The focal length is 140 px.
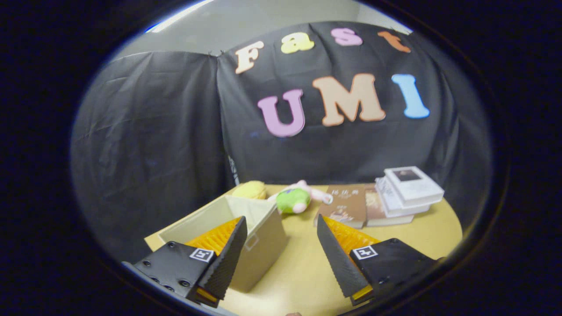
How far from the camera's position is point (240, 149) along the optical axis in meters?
1.04

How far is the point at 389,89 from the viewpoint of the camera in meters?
0.55

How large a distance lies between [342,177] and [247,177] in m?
0.70

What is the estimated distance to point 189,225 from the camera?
0.29m

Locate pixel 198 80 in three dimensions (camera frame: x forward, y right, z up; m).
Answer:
(0.767, -0.649, 0.719)

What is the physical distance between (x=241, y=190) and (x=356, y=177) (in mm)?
685

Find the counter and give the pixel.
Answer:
(303,272)

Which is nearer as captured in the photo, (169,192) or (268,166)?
(169,192)

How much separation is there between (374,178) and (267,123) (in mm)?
815

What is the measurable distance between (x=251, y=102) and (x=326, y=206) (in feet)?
2.97

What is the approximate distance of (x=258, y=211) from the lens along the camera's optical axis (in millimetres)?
380

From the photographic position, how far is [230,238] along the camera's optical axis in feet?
0.30

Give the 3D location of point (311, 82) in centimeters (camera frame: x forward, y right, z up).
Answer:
(73.7, 16.9, 57.1)

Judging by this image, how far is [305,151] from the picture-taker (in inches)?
35.77

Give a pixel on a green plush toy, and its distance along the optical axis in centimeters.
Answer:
(293,200), 49.9 centimeters

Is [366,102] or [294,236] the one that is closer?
[294,236]

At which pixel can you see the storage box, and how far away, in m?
(259, 245), 0.257 m

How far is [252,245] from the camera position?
23.5cm

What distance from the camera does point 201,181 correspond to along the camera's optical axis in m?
0.82

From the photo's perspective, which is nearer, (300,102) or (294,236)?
(294,236)
